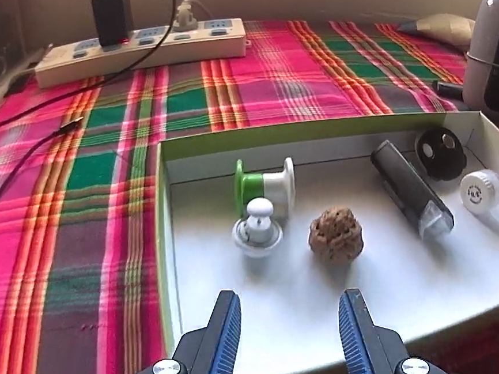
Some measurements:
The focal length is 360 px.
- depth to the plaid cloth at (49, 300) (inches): 6
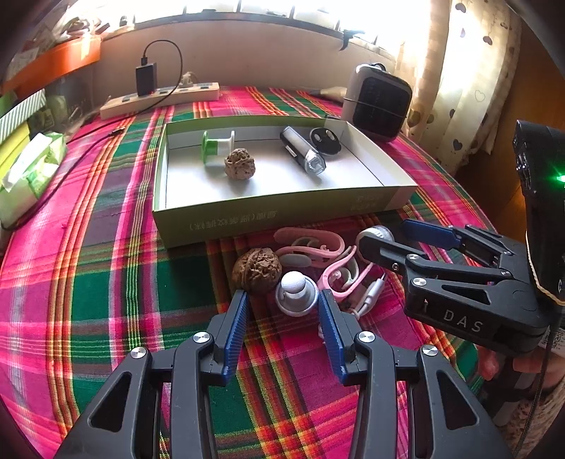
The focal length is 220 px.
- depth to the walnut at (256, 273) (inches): 5
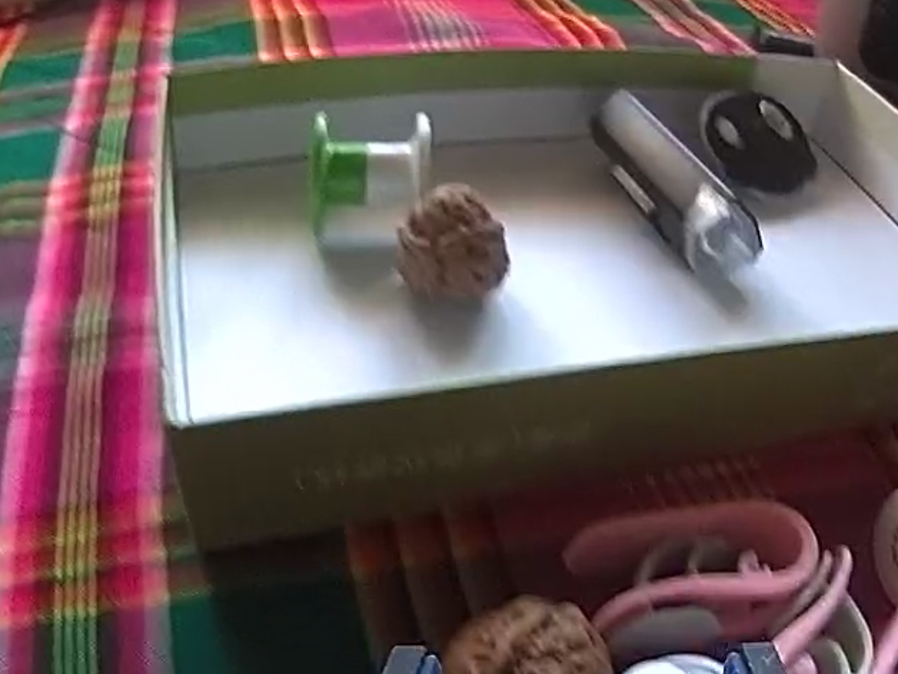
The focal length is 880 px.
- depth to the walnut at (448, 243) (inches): 8
